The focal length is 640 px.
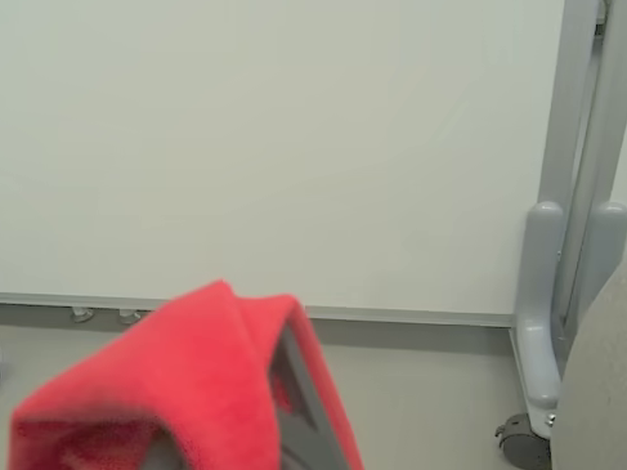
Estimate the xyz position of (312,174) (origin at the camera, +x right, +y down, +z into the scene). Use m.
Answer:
(-0.004, -0.074, 0.799)

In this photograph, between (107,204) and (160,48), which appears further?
(107,204)

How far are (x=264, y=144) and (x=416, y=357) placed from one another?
362 millimetres

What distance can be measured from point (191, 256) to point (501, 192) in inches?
16.05

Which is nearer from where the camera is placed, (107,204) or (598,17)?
(598,17)

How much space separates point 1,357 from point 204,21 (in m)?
0.603

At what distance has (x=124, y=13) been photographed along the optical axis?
736 millimetres

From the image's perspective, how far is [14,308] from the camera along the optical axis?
1049 mm

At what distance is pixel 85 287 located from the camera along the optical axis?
3.031ft

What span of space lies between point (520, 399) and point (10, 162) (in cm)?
74.5

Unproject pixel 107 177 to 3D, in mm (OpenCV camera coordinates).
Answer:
(-280, -79, 834)

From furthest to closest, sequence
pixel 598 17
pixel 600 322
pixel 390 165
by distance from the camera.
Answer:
pixel 390 165, pixel 598 17, pixel 600 322

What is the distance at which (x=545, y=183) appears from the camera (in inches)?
30.33

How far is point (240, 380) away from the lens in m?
0.084

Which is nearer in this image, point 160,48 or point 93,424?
point 93,424

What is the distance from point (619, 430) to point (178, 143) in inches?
22.80

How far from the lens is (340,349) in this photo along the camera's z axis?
3.000 feet

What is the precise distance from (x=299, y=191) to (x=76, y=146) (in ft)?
0.997

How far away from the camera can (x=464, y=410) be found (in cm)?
79.7

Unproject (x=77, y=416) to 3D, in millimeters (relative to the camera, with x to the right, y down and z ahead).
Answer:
(-36, 28, 91)

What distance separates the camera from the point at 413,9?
2.311ft

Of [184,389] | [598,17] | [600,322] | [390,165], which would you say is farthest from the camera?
[390,165]

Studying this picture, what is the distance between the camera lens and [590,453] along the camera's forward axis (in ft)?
1.534
